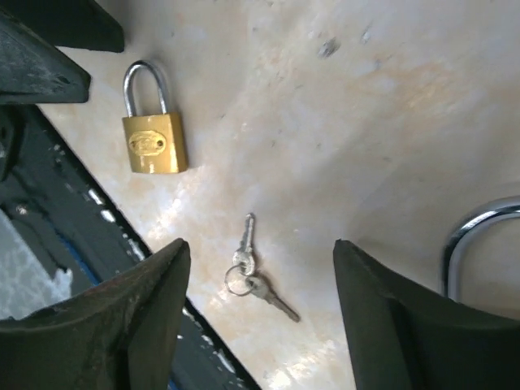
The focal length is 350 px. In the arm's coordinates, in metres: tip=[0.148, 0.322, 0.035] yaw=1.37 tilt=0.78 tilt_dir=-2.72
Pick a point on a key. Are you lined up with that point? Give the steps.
Key: pixel (262, 292)
Spot straight below the gripper: (290, 229)
Error right in the image ≈ -0.017 m
Error up in the image ≈ -0.039 m
Image right, in the arm's axes = (cos(yaw), sin(yaw)) = (cos(1.37), sin(1.37)) = (0.199, 0.980)
Image up, in the arm's axes = (-sin(yaw), cos(yaw)) = (-0.980, 0.199)
Move = error right · image right + error up · image up = -0.017 · (0.199, 0.980) + (-0.039) · (-0.980, 0.199) = (0.035, -0.024) m
Target = tip + move = (0.148, 0.322) + (0.035, -0.024) = (0.183, 0.298) m
Length of the move = √(0.035² + (-0.024)²) = 0.042 m
Lined up (within 0.02 m)? 0.042 ≥ 0.02, so no
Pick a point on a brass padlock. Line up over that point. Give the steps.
Brass padlock: pixel (155, 142)
Spot straight below the gripper: (290, 229)
Error right in the image ≈ -0.073 m
Error up in the image ≈ 0.038 m
Image right, in the arm's axes = (cos(yaw), sin(yaw)) = (cos(1.37), sin(1.37)) = (0.199, 0.980)
Image up, in the arm's axes = (-sin(yaw), cos(yaw)) = (-0.980, 0.199)
Move = error right · image right + error up · image up = -0.073 · (0.199, 0.980) + 0.038 · (-0.980, 0.199) = (-0.052, -0.064) m
Target = tip + move = (0.148, 0.322) + (-0.052, -0.064) = (0.096, 0.258) m
Length of the move = √((-0.052)² + (-0.064)²) = 0.082 m
Lined up already (within 0.02 m)? 0.082 ≥ 0.02, so no
